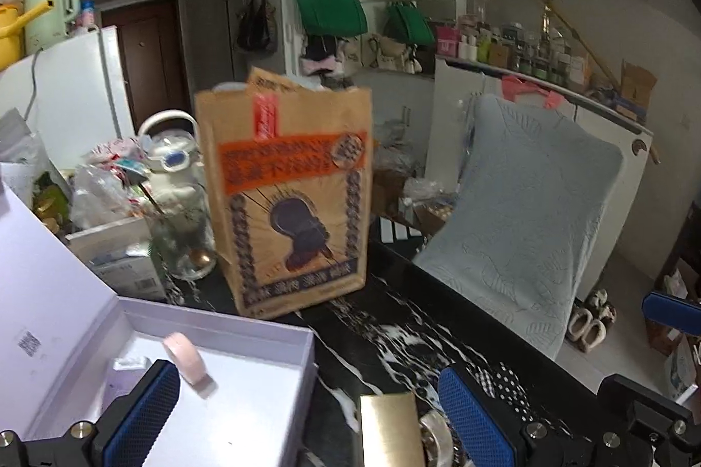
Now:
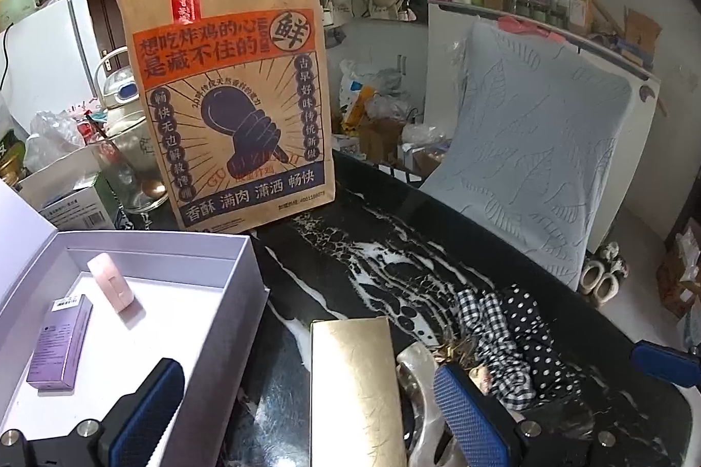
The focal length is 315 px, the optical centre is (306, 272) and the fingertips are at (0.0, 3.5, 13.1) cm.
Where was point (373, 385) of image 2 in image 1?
[404, 441]
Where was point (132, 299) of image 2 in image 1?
[205, 373]
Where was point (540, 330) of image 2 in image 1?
[519, 396]
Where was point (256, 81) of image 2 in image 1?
[315, 193]
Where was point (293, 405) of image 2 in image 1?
[342, 453]
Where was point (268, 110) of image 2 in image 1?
[322, 217]
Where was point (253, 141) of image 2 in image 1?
[307, 243]
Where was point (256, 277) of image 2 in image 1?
[312, 358]
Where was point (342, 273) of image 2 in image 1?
[372, 351]
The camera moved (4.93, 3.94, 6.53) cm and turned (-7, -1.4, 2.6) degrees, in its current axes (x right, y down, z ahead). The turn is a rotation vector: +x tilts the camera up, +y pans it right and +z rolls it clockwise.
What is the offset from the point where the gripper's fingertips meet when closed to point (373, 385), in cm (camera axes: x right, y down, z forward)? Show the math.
Match in image 1: (404, 441)
Lens distortion: too large to triangulate
Depth by eye ≈ 14.5 cm
Right of the camera ≈ 3.3 cm
Down from the camera ≈ 5.6 cm
From the fingertips = (right, down, depth) - fingertips = (3.3, 5.6, 14.5) - (0.0, 3.5, 13.1) = (3.3, 2.1, 1.4) cm
Between the fingers? no
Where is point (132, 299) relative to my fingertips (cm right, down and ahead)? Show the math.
Match in image 1: (205, 373)
Lens distortion: too large to triangulate
Depth by eye ≈ 22.3 cm
Right of the camera ≈ -13.9 cm
Down from the camera ≈ 2.2 cm
From the fingertips = (right, down, depth) - fingertips = (-13.9, 2.2, 22.3) - (0.0, 3.5, 13.1) = (-13.9, -1.3, 9.2) cm
Between the fingers? no
